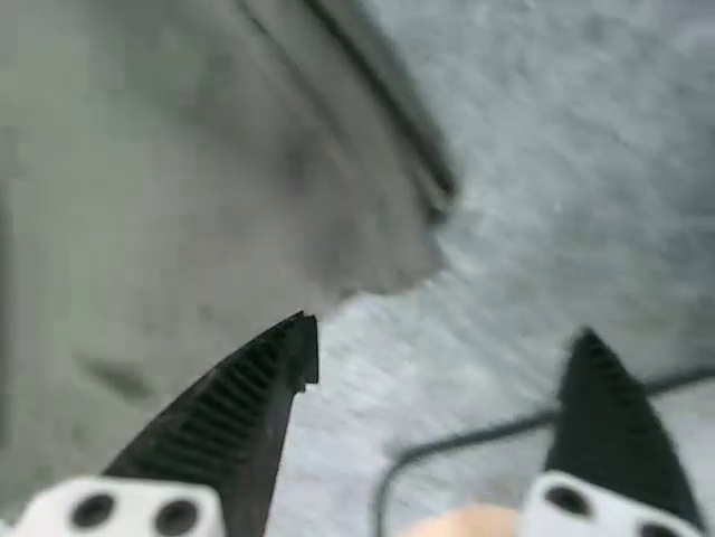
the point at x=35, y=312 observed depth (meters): 0.164
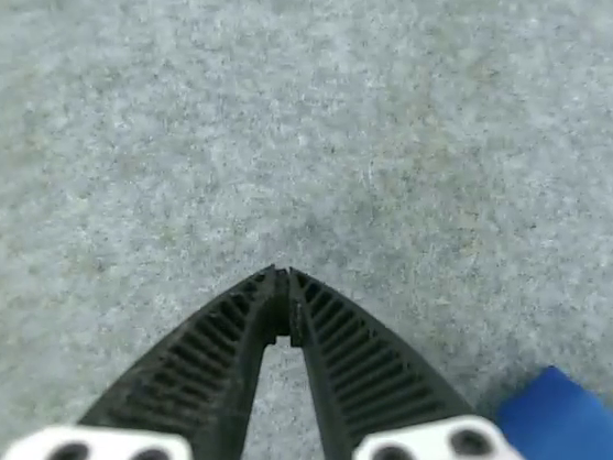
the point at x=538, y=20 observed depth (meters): 0.204
